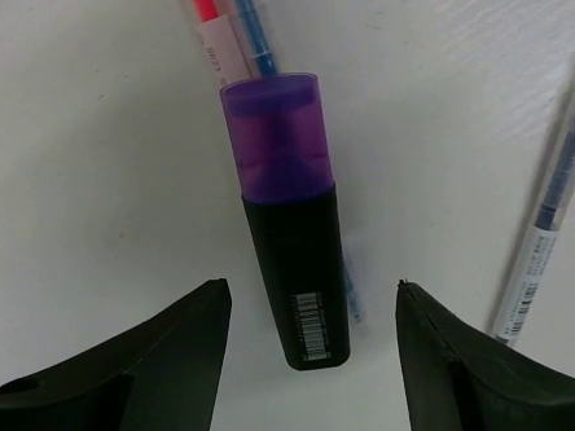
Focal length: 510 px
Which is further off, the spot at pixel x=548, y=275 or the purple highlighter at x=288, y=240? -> the spot at pixel x=548, y=275
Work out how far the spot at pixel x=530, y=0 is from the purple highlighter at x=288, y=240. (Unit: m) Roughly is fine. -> 0.10 m
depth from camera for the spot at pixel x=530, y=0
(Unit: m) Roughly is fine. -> 0.14 m
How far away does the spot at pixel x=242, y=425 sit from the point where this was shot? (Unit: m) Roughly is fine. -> 0.23 m
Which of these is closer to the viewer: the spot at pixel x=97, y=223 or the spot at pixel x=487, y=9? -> the spot at pixel x=487, y=9
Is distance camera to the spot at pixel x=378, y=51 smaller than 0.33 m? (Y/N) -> Y
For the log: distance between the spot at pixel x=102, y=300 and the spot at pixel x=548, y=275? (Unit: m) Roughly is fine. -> 0.17 m
